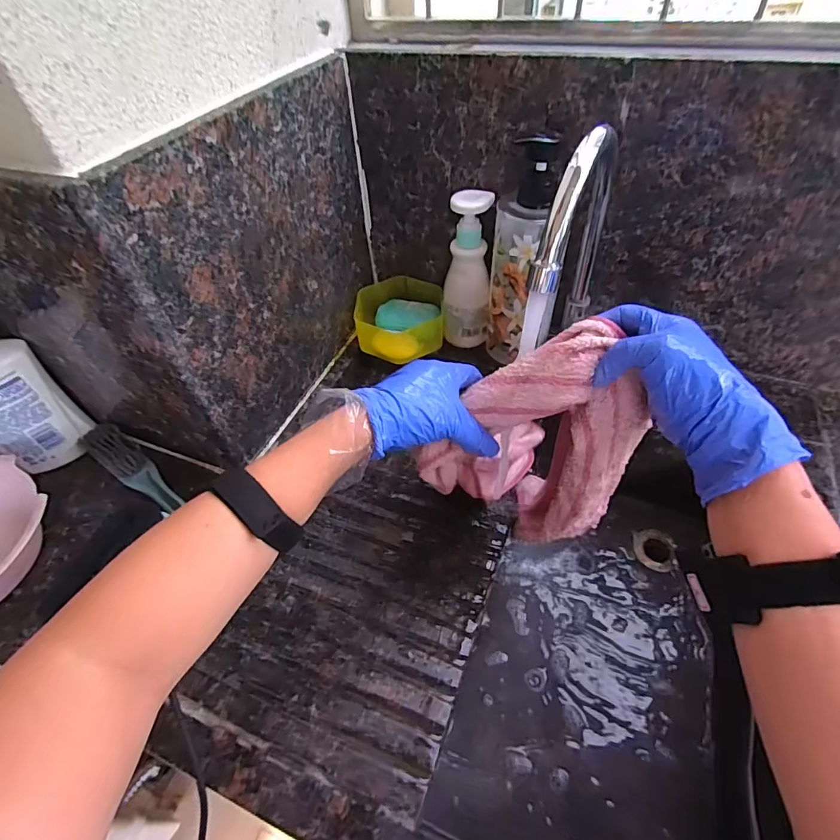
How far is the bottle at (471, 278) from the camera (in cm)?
54.6
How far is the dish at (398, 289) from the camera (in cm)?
61.7
